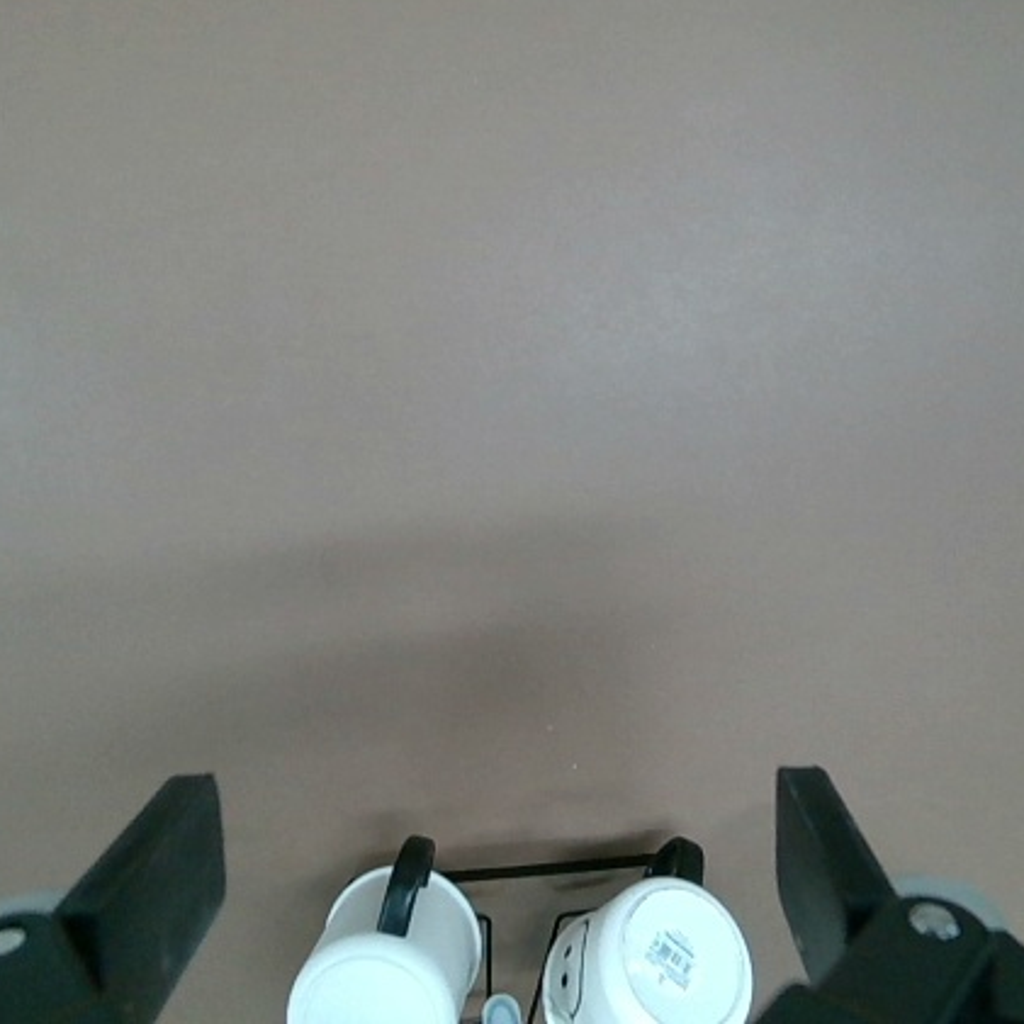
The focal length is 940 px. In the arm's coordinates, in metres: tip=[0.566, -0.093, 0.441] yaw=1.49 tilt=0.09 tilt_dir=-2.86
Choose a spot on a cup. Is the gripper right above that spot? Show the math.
Cup: at (397, 952)
Going straight down, the gripper lands at: (562, 513)
Error right in the picture ≈ -0.086 m
Error up in the picture ≈ -0.214 m
Picture right, in the arm's axes = (cos(yaw), sin(yaw)) = (cos(1.49), sin(1.49)) = (0.081, 0.997)
Picture up, in the arm's axes = (-sin(yaw), cos(yaw)) = (-0.997, 0.081)
Move = error right * picture right + error up * picture up = -0.086 * (0.081, 0.997) + (-0.214) * (-0.997, 0.081) = (0.206, -0.103) m
Target = tip + move = (0.566, -0.093) + (0.206, -0.103) = (0.772, -0.196) m
Distance to move = sqrt(0.206^2 + (-0.103)^2) = 0.230 m
Lined up (within 0.02 m)? 0.230 >= 0.02, so no
